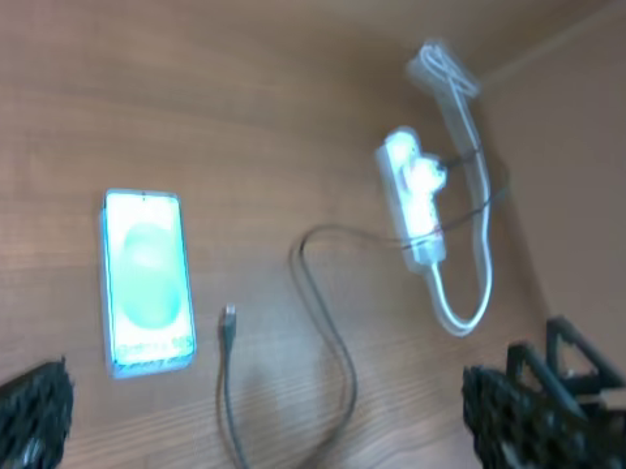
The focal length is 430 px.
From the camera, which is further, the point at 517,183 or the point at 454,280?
the point at 517,183

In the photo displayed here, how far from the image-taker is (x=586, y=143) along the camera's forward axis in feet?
2.674

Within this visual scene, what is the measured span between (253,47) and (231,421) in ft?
1.520

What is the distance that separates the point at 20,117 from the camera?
0.331 m

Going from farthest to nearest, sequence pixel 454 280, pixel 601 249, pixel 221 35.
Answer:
1. pixel 601 249
2. pixel 454 280
3. pixel 221 35

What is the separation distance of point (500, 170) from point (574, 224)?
0.571 ft

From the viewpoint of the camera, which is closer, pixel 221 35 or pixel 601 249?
pixel 221 35

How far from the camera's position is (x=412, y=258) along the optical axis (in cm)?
64.9

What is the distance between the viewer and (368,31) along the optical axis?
74.4 centimetres

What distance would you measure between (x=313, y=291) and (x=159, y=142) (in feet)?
0.767

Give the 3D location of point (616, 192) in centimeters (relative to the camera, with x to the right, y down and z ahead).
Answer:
(52.8, -7.4, 78.5)

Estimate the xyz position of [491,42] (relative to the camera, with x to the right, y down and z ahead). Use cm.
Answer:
(35.4, -38.6, 87.8)

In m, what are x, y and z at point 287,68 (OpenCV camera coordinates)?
(-0.037, -0.236, 0.600)

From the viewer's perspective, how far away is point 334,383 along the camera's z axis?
0.466 metres

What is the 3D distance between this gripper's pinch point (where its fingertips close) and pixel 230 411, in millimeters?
311

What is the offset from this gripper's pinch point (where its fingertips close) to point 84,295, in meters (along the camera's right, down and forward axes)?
(-0.172, 0.014, 0.226)

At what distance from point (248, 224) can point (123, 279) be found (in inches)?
6.08

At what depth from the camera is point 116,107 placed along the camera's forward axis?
0.396m

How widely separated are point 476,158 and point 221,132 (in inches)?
25.33

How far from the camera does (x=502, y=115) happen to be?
91.0 cm

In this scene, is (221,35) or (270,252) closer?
(270,252)

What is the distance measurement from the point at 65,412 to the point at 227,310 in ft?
1.047

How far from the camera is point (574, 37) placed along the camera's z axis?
82.7cm

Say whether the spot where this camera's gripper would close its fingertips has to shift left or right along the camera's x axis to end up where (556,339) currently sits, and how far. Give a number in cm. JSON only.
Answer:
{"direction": "right", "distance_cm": 24.9}

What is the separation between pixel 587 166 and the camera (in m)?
0.813

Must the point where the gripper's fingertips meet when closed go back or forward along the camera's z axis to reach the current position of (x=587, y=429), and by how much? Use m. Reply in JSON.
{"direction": "back", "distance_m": 0.025}

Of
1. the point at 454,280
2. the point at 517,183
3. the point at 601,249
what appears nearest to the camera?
the point at 454,280
